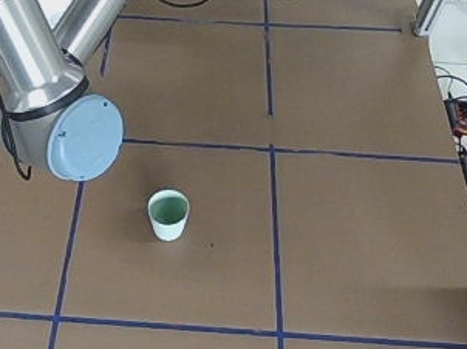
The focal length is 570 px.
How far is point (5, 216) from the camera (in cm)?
114.1
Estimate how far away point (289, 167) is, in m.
1.215
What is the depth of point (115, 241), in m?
1.113
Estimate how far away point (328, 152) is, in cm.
123.5
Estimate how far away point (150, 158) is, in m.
1.223
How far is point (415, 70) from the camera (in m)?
1.378
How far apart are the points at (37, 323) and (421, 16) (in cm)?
113.7
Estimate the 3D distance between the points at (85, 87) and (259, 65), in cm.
72.6
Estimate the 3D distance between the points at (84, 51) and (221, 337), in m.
0.545
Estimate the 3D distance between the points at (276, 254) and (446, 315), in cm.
31.7
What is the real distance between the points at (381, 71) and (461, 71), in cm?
30.0
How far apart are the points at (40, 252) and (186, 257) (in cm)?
27.9
